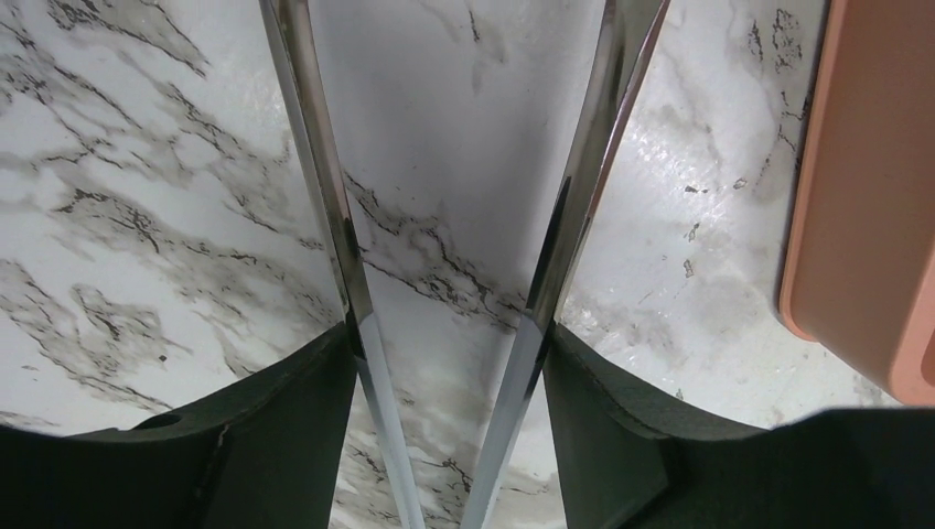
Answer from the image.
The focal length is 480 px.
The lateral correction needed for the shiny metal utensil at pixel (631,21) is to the right.
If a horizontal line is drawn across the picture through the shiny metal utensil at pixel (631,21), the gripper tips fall below it.
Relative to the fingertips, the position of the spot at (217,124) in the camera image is higher.
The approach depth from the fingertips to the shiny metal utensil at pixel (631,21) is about 33 mm.
